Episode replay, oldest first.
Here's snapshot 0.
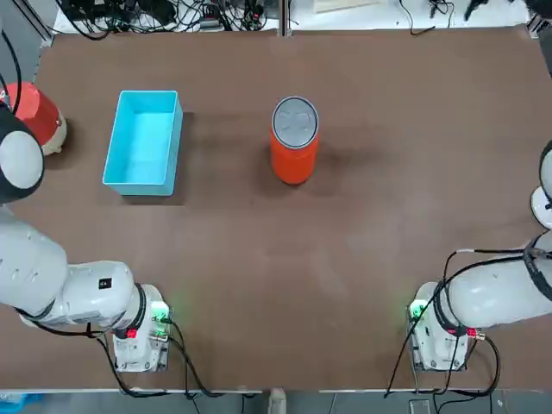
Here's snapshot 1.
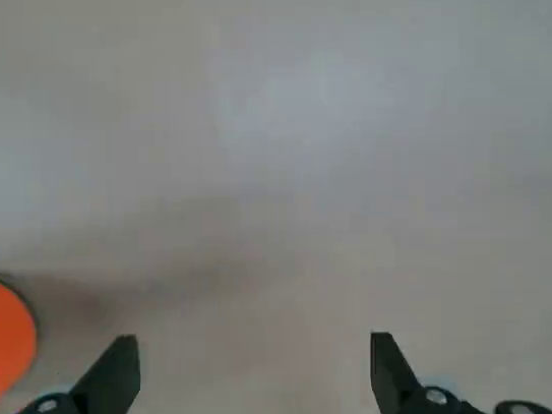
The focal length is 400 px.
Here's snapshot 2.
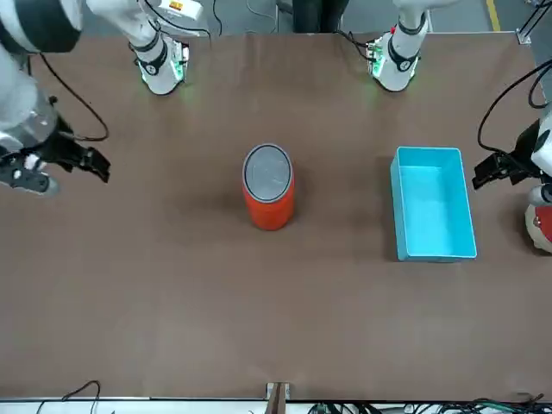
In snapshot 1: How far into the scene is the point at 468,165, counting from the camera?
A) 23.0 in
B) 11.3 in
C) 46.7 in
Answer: A
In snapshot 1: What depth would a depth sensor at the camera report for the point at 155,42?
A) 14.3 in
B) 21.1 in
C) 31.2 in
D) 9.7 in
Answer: B
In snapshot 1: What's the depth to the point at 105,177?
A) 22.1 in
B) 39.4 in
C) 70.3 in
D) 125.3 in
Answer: A
